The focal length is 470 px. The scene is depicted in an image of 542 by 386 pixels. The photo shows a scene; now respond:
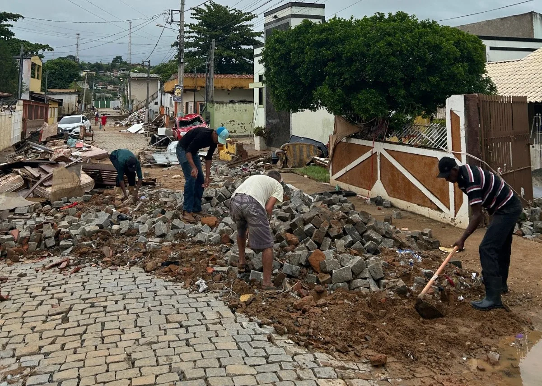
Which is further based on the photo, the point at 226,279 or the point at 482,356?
the point at 226,279

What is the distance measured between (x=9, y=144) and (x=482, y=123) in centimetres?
2500

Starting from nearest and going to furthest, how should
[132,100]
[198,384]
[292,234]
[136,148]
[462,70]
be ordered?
[198,384] → [292,234] → [462,70] → [136,148] → [132,100]

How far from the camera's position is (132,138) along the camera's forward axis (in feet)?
109

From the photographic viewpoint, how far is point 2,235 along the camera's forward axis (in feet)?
25.4

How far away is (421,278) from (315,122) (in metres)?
16.4

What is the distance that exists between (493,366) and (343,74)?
8134mm

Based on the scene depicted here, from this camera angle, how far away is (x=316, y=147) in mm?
17812

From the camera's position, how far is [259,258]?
5.74m

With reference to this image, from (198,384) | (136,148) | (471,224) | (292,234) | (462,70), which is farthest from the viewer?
(136,148)

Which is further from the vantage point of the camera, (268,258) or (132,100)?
(132,100)

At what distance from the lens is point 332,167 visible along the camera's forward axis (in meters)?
13.6

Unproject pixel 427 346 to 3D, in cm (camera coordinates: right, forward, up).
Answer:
(139, 417, -136)

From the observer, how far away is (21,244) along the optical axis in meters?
7.43

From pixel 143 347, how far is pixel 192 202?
4470mm

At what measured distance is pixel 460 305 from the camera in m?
5.02

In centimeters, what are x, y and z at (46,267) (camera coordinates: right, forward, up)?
(-309, 650, -102)

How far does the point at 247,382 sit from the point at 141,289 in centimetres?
243

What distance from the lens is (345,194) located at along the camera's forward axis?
1190cm

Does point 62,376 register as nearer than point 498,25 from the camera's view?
Yes

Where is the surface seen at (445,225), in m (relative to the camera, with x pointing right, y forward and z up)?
(3.35, 9.06, -0.62)

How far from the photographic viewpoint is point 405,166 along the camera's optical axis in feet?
33.6

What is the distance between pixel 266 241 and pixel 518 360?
8.74ft
